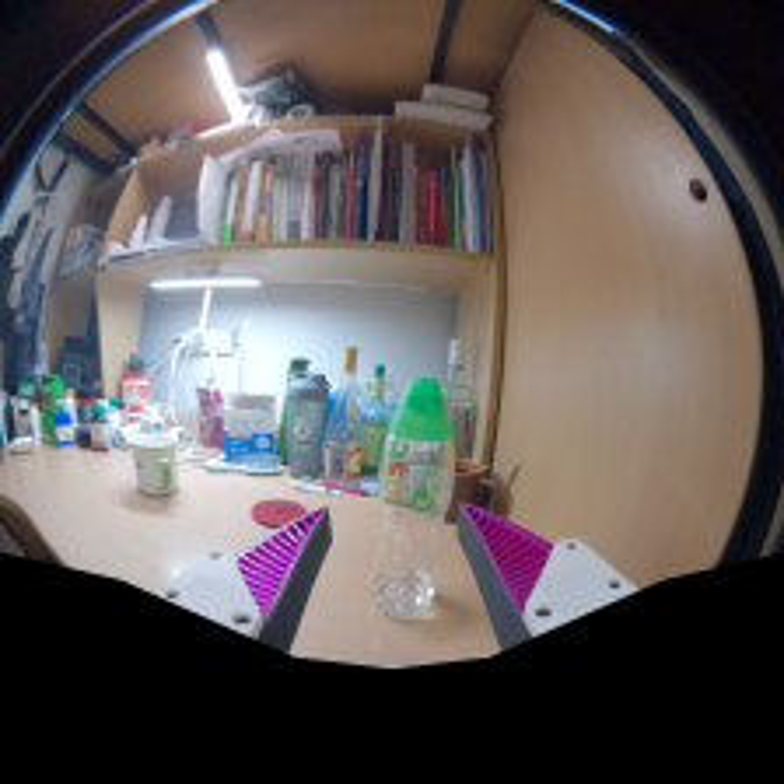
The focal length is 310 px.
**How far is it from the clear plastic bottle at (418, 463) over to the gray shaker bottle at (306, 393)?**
0.405 m

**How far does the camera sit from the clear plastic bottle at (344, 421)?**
0.589 m

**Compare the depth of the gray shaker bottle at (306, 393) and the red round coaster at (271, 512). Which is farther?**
the gray shaker bottle

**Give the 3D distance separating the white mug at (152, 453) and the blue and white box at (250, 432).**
0.273 m

